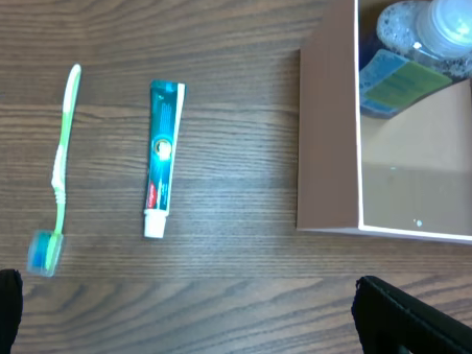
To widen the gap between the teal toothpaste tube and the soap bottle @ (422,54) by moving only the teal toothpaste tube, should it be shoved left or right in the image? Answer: left
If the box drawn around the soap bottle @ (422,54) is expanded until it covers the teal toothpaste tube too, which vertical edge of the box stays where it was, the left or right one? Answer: right
